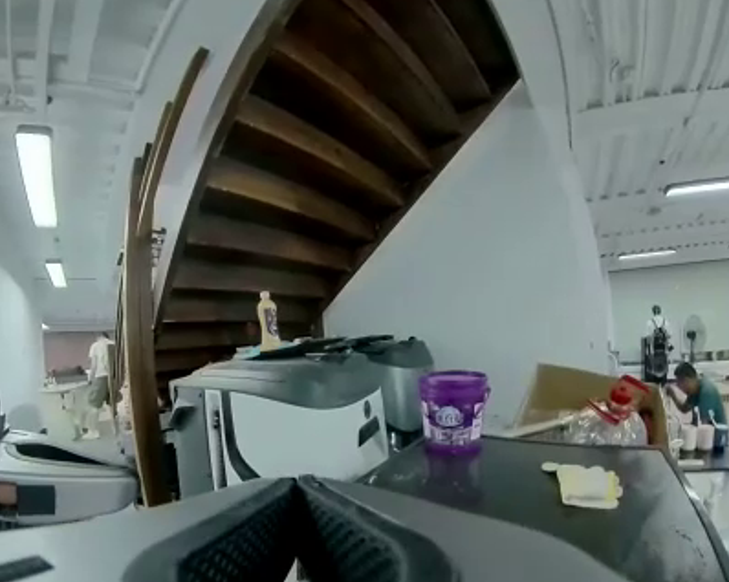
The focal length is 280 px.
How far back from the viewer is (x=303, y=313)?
2079mm

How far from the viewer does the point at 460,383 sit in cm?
59.8

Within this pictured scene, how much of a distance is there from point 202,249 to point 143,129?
34.62 inches

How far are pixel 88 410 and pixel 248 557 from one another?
4701 mm

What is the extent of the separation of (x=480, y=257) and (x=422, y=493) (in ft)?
4.603

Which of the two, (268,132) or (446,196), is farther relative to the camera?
(446,196)

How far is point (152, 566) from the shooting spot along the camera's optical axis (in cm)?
2.8

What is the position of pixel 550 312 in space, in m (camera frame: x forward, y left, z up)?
(1.386, -0.971, -0.077)

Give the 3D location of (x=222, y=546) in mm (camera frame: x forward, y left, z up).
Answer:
(45, 33, -64)

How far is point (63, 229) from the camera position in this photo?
1889 mm

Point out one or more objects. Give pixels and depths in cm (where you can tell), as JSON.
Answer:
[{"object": "yellow cloth", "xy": [587, 484]}, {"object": "purple tub", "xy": [455, 410], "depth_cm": 57.9}]

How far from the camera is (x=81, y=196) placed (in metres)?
1.676

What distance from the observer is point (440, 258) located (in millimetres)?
1705

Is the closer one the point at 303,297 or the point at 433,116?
the point at 433,116

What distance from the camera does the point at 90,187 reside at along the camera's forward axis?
1.638m

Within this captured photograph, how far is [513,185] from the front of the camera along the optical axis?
1.524 meters

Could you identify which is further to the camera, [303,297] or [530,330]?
[303,297]

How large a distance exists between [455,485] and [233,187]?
3.996 ft
